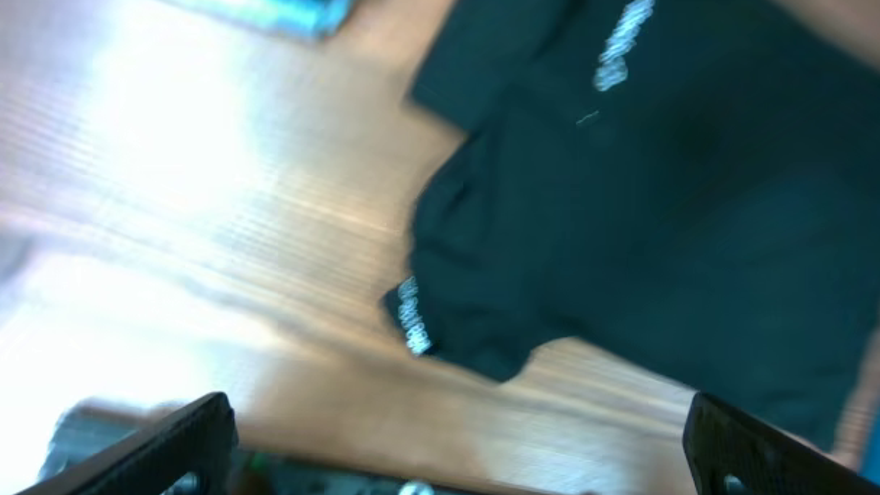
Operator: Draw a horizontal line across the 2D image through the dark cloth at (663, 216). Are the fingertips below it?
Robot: Yes
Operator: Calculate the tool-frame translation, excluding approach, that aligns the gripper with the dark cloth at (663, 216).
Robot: Right 20.2 cm and down 10.5 cm
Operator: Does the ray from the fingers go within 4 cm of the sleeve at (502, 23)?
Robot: No
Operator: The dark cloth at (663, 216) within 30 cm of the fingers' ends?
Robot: No
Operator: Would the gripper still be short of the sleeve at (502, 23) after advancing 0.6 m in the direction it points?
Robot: No
